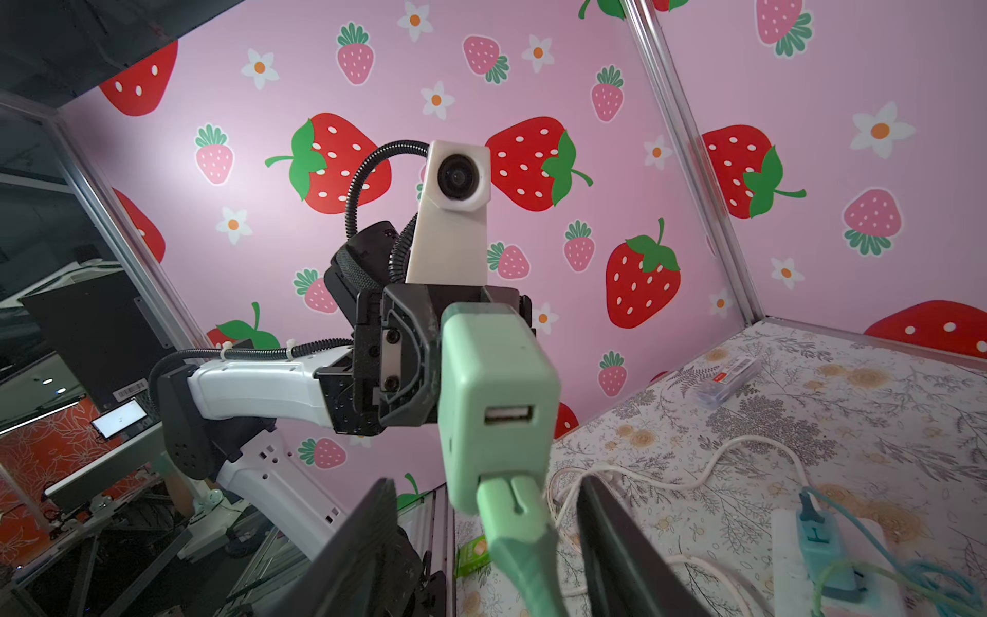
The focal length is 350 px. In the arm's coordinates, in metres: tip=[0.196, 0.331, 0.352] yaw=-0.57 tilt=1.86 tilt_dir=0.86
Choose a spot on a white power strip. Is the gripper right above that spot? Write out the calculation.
White power strip: at (882, 590)
Where the gripper would land: (483, 498)
Error right in the picture ≈ 0.201 m
Error up in the picture ≈ 0.149 m (measured parallel to the ground, though from here the point appears below the landing spot)
Picture right, in the arm's axes = (cos(yaw), sin(yaw)) = (cos(-0.57), sin(-0.57)) = (0.842, -0.540)
Picture up, in the arm's axes = (-sin(yaw), cos(yaw)) = (0.540, 0.842)
Move = error right × picture right + error up × picture up = 0.201 × (0.842, -0.540) + 0.149 × (0.540, 0.842) = (0.250, 0.017) m
New position = tip + move = (0.196, 0.331) + (0.250, 0.017) = (0.446, 0.348) m
Distance to move = √(0.250² + 0.017²) = 0.251 m
Lined up (within 0.02 m)? 0.251 ≥ 0.02, so no
